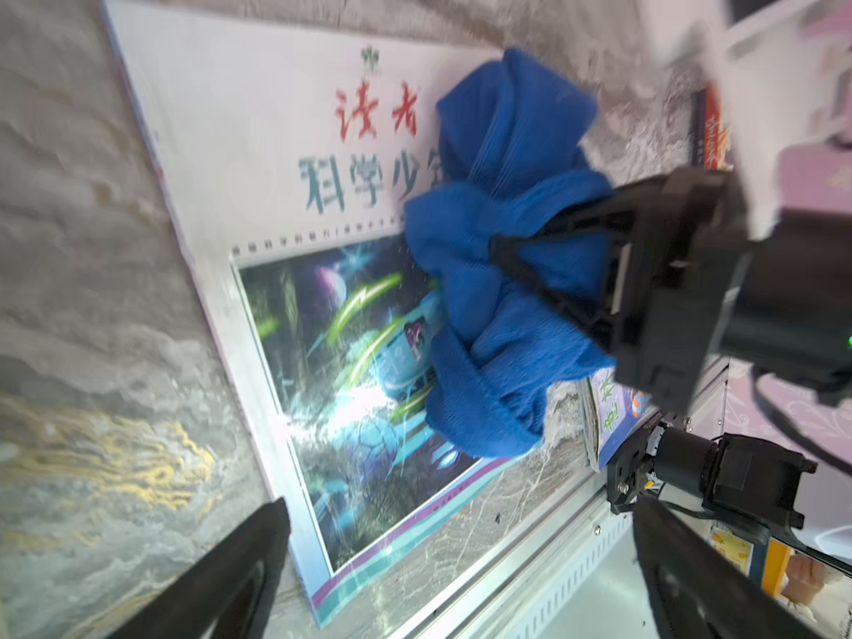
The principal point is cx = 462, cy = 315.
In the camera frame (x right, y down, z forward), what are the coordinates of the book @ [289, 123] if the origin is placed at the point where the gripper's fingertips meet? Use cm. (-7.5, -12.8, 6.0)
